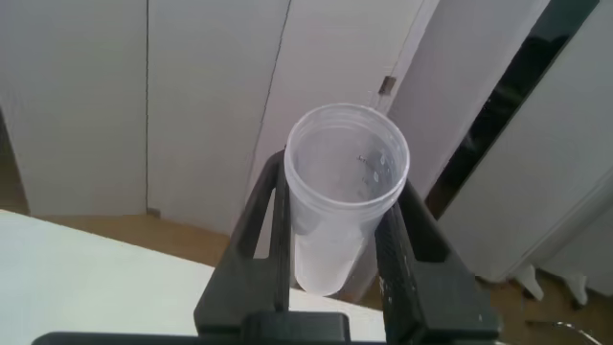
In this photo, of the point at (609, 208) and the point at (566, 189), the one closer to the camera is the point at (566, 189).
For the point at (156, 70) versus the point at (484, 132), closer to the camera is the point at (156, 70).
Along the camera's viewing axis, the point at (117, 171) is one thousand one hundred ninety millimetres out.
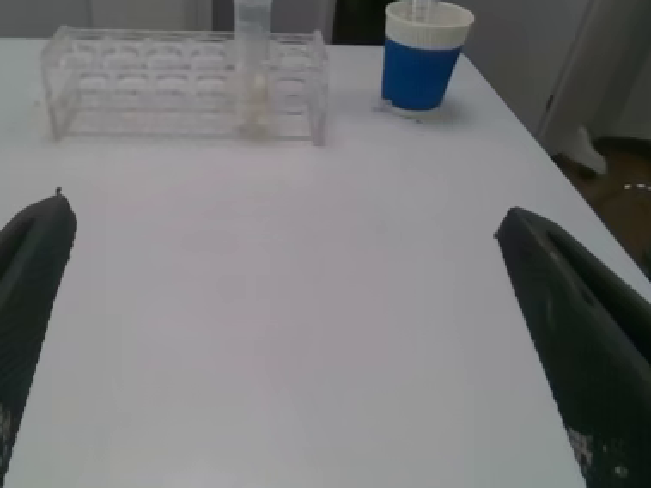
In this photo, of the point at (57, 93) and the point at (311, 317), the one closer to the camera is the point at (311, 317).
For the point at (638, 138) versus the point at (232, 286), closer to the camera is the point at (232, 286).
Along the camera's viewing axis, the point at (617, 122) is two thousand twenty-seven millimetres out.
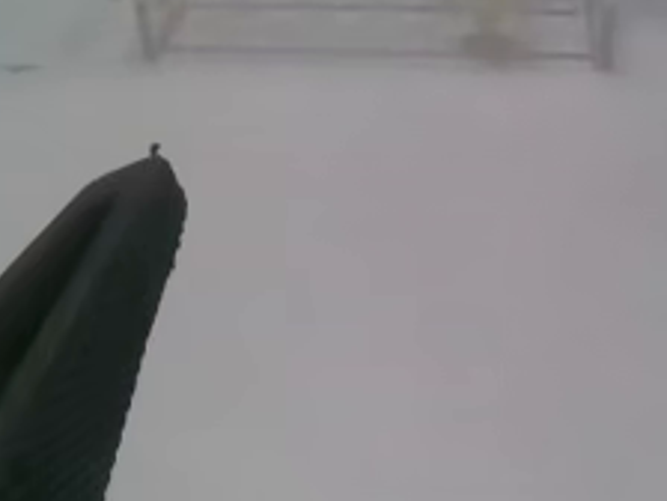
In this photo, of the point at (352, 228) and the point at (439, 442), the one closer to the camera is the point at (439, 442).
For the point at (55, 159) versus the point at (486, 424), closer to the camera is the point at (486, 424).
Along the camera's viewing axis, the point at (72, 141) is four hundred fifty-four millimetres out.
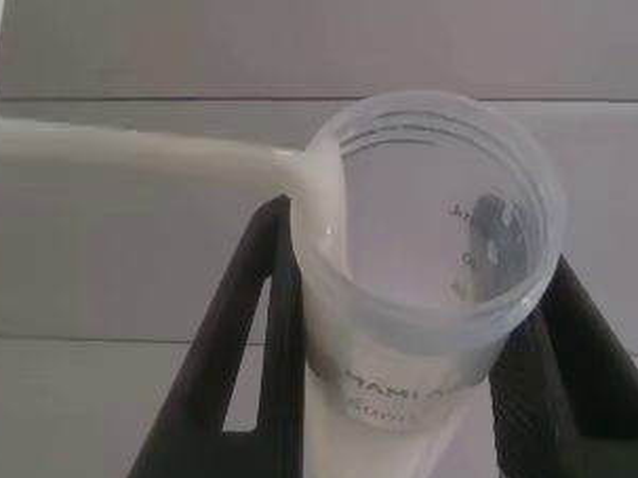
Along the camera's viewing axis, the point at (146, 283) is one thousand eighty-five millimetres out.
